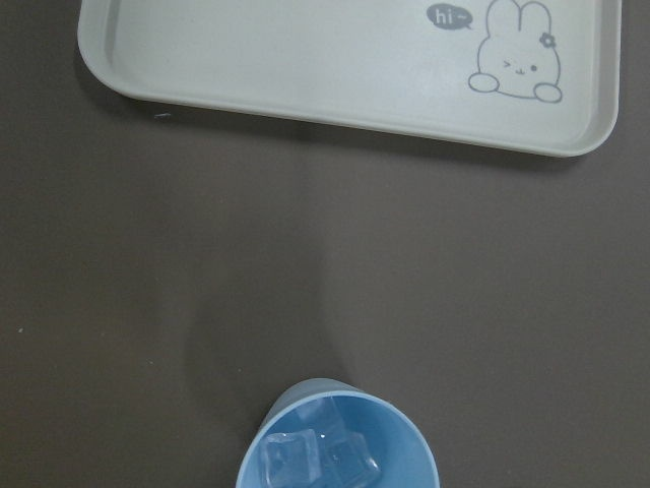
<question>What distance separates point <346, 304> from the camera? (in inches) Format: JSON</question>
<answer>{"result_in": 10.3}</answer>
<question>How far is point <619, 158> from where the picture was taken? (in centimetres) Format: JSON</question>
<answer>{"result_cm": 29.0}</answer>
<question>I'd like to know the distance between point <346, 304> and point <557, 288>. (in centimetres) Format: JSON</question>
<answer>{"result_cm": 12.6}</answer>
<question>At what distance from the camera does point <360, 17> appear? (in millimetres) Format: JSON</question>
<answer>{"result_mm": 277}</answer>
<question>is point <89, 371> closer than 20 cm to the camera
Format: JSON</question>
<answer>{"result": false}</answer>
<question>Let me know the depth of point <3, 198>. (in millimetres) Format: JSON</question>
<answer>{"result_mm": 246}</answer>
